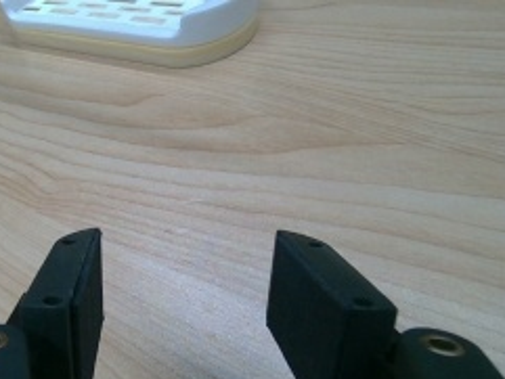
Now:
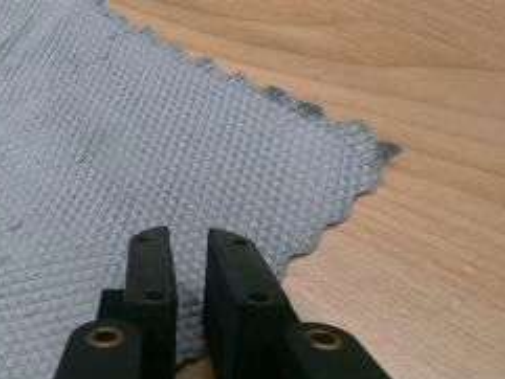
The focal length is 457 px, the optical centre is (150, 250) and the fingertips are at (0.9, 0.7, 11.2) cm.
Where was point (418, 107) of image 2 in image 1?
[308, 183]
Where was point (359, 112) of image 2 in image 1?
[259, 193]
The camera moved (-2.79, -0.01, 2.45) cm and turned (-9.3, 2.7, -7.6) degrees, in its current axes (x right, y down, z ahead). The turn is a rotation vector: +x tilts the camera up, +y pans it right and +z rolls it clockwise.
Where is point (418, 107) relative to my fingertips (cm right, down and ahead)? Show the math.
In image 1: (308, 183)
Lens distortion: small
With the camera's turn undone = (308, 183) rotated by (9.3, -2.7, 7.6) degrees = (302, 127)
Parallax in x = 302 − 418 = -116 px
Pixels from centre = 302 − 150 = 152 px
Depth = (focal length × move right − pixels from centre × move ahead) ÷ parallax = (457 × (-2.79) − 152 × 2.45) ÷ (-116) = (-1275.03 − 372.4) ÷ (-116) = -1647.43 ÷ (-116) = 14.2 cm
Right of the camera = (x − centre x) × depth ÷ focal length = (418 − 150) × 14.2 ÷ 457 = 8.3 cm
Down from the camera = (y − centre y) × depth ÷ focal length = (107 − 250) × 14.2 ÷ 457 = -4.4 cm
Offset = (right, down, depth) − fingertips = (8.3, -4.4, 14.2) − (0.9, 0.7, 11.2) = (7.4, -5.1, 3.0) cm
Is that point where the fingertips would close? no
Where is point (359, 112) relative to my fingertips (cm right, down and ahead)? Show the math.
In image 1: (259, 193)
Lens distortion: small
With the camera's turn undone = (259, 193) rotated by (9.3, -2.7, 7.6) degrees = (251, 131)
Parallax in x = 251 − 359 = -108 px
Pixels from centre = 251 − 150 = 101 px
Depth = (focal length × move right − pixels from centre × move ahead) ÷ parallax = (457 × (-2.79) − 101 × 2.45) ÷ (-108) = (-1275.03 − 247.45) ÷ (-108) = -1522.48 ÷ (-108) = 14.1 cm
Right of the camera ≈ 6.6 cm
Down from the camera ≈ -4.4 cm
Offset = (right, down, depth) − fingertips = (6.6, -4.4, 14.1) − (0.9, 0.7, 11.2) = (5.7, -5.1, 2.9) cm
Is that point where the fingertips would close? no
